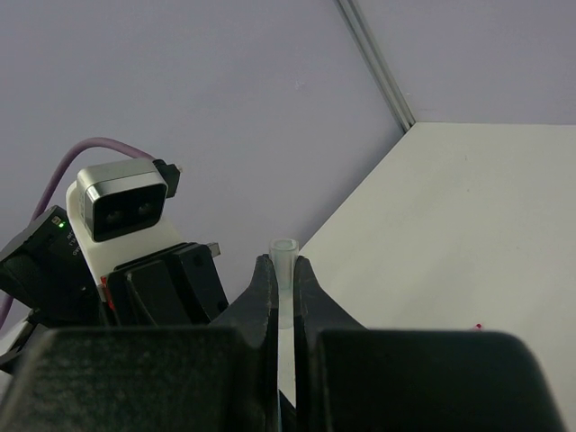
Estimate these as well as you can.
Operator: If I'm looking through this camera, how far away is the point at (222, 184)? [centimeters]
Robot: 72.8 centimeters
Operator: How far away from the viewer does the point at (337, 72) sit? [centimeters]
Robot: 79.1 centimeters
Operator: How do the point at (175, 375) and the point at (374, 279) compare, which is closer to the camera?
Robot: the point at (175, 375)
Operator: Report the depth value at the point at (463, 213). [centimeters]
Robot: 61.6 centimeters
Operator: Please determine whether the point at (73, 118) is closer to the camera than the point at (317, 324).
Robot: no
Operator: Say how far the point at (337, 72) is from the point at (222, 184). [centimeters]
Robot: 36.3 centimeters
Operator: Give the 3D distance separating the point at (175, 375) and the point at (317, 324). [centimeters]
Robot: 5.1 centimeters
